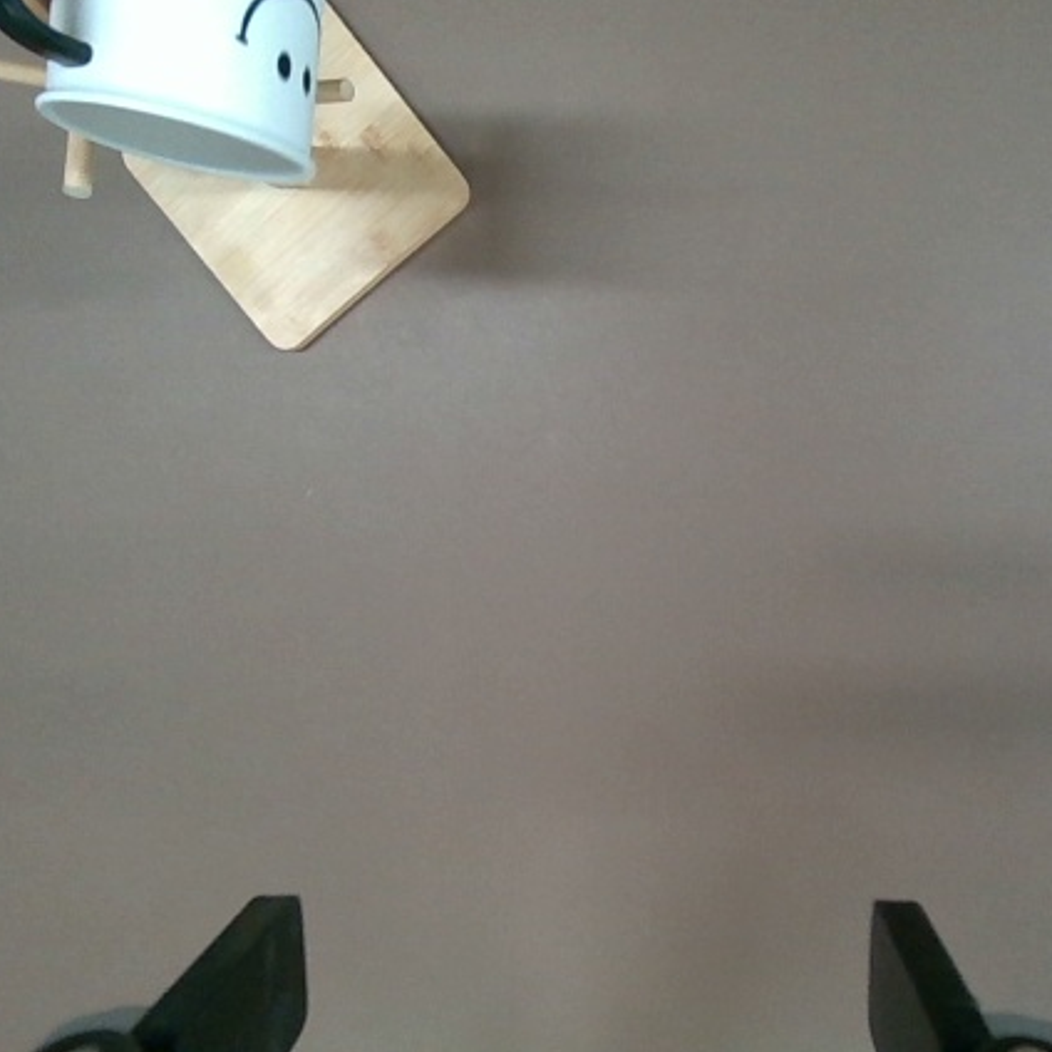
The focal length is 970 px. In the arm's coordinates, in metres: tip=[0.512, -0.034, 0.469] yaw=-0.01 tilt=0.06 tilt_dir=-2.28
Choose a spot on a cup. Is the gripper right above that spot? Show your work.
Cup: at (184, 68)
Going straight down, the gripper lands at: (658, 588)
Offset right in the image ≈ -0.149 m
Offset up in the image ≈ 0.220 m
Image right, in the arm's axes = (cos(yaw), sin(yaw)) = (cos(-0.01), sin(-0.01)) = (1.000, -0.010)
Image up, in the arm's axes = (-sin(yaw), cos(yaw)) = (0.010, 1.000)
Move = offset right * image right + offset up * image up = -0.149 * (1.000, -0.010) + 0.220 * (0.010, 1.000) = (-0.147, 0.221) m
Target = tip + move = (0.512, -0.034) + (-0.147, 0.221) = (0.365, 0.187) m
Distance to move = sqrt((-0.147)^2 + 0.221^2) = 0.265 m
Lined up (within 0.02 m)? 0.265 >= 0.02, so no
